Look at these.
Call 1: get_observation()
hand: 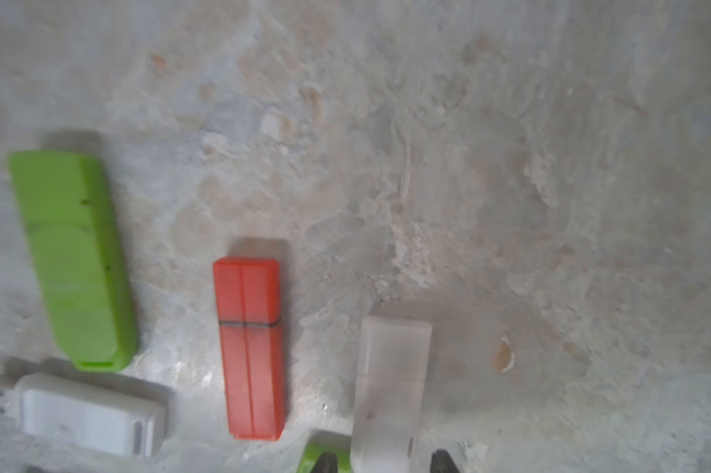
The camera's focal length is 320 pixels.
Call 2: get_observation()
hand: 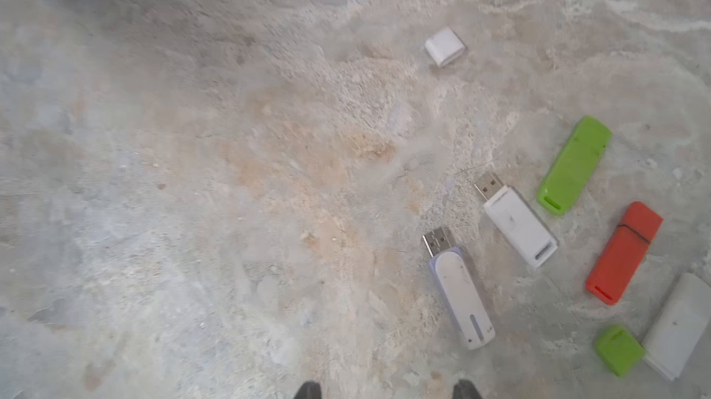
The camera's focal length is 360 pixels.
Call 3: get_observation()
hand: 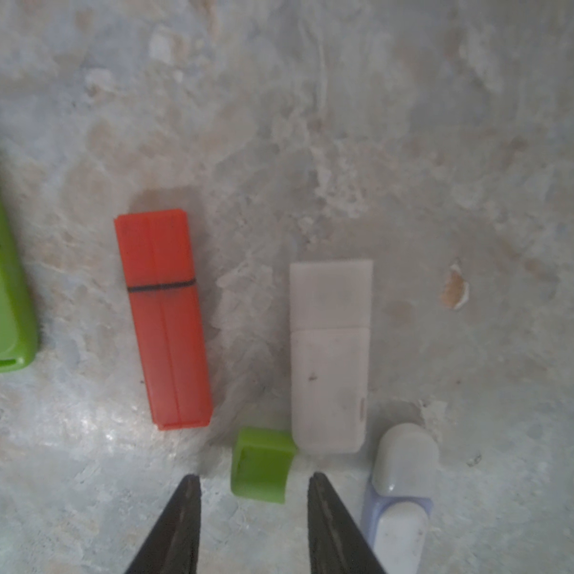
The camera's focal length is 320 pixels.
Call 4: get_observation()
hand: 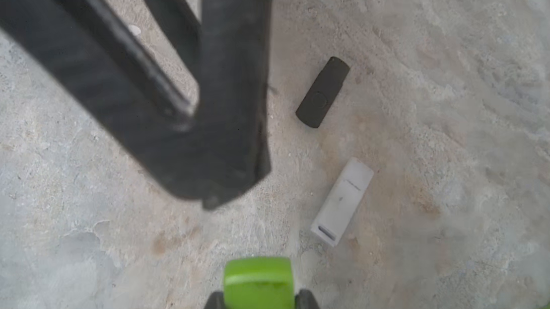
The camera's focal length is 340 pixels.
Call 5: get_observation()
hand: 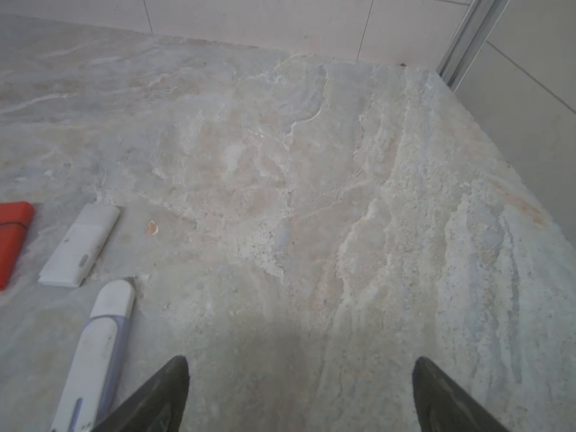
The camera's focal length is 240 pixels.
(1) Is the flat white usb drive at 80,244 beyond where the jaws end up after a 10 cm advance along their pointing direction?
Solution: No
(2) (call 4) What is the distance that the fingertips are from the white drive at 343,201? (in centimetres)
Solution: 14.6
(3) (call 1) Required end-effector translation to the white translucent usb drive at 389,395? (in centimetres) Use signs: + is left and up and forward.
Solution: (-0.1, 1.2, 1.4)
